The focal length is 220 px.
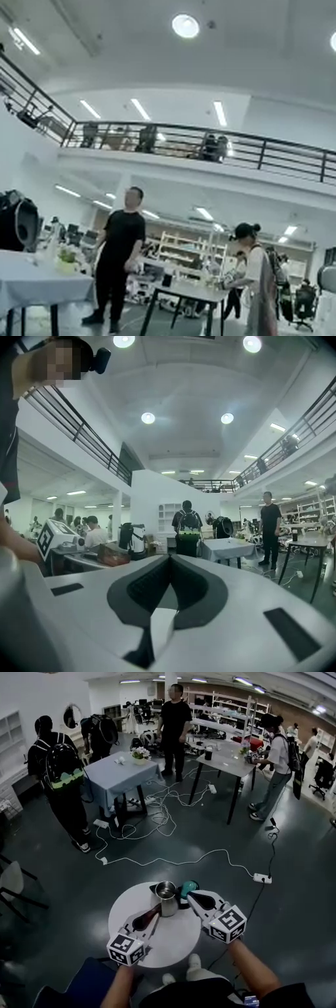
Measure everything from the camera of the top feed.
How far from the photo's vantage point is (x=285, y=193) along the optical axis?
4023 millimetres

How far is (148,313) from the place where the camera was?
191.5 centimetres

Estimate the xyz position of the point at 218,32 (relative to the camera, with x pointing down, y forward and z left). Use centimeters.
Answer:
(-346.6, 538.5, -98.5)

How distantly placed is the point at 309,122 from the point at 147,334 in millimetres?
5616

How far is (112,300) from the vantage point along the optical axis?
9.087 ft

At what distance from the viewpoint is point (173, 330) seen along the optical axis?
2.810 meters

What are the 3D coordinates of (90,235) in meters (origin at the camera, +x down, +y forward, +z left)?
(2.479, 9.034, 3.170)

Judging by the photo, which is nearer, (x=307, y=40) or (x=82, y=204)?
(x=307, y=40)

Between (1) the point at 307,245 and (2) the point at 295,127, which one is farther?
(1) the point at 307,245

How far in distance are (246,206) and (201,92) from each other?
13.023 feet

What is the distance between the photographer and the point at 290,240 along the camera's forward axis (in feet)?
19.631

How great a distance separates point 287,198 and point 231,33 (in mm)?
4320

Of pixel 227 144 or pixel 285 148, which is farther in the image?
pixel 227 144

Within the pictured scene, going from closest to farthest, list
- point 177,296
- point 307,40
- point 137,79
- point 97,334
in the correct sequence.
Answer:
point 177,296 < point 97,334 < point 307,40 < point 137,79

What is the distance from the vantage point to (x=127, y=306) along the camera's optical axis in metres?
3.694

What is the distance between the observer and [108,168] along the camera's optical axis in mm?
5987

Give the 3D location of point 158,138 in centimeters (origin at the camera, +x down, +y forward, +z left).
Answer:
(-74.7, 603.8, 24.3)

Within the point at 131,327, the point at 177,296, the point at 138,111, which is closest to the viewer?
the point at 177,296

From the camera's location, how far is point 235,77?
5787 mm

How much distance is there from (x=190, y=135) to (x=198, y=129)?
0.257m

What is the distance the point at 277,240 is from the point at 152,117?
673.4cm

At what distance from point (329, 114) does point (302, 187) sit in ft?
8.092

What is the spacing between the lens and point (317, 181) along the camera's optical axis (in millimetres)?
3981
